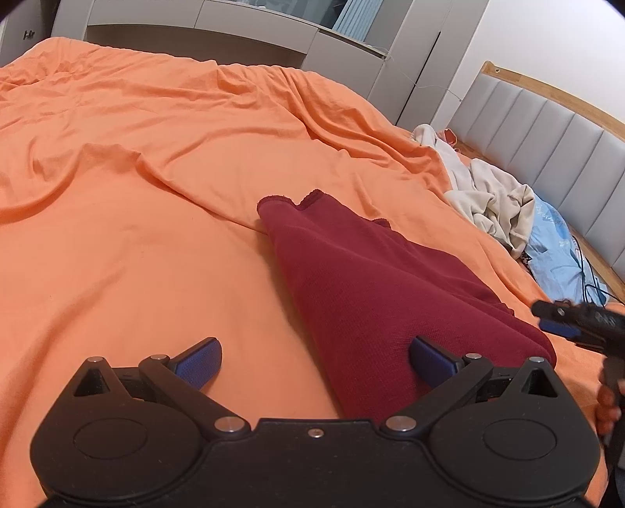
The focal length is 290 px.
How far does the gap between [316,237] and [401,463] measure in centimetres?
18.8

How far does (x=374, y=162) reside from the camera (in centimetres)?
70.5

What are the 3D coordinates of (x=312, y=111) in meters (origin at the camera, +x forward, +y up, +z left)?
(0.730, 0.440, 0.014)

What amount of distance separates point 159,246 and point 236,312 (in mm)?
99

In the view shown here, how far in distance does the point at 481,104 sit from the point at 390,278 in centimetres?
151.5

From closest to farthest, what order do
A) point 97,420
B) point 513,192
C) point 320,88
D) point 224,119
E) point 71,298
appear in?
point 97,420 < point 71,298 < point 224,119 < point 513,192 < point 320,88

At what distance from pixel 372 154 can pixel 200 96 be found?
0.48 metres

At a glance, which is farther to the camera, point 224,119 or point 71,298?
point 224,119

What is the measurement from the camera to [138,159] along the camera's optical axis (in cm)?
29.5

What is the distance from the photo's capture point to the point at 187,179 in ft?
1.07

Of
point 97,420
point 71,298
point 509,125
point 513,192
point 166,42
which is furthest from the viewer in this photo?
point 166,42

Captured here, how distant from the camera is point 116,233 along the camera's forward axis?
22.3 cm

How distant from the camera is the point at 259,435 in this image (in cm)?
5.7

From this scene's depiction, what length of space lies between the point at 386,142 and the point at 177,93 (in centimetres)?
58.8

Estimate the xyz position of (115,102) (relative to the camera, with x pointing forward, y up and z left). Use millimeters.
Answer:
(468, 383, 462)

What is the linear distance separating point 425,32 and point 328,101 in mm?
1431

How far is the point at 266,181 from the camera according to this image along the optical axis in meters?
0.40

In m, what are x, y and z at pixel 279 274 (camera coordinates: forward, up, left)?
(0.258, -0.004, 0.034)

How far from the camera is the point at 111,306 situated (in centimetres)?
16.4

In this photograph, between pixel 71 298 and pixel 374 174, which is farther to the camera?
pixel 374 174

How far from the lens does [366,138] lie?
0.75 meters

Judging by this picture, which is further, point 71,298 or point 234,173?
point 234,173

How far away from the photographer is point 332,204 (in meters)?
0.31
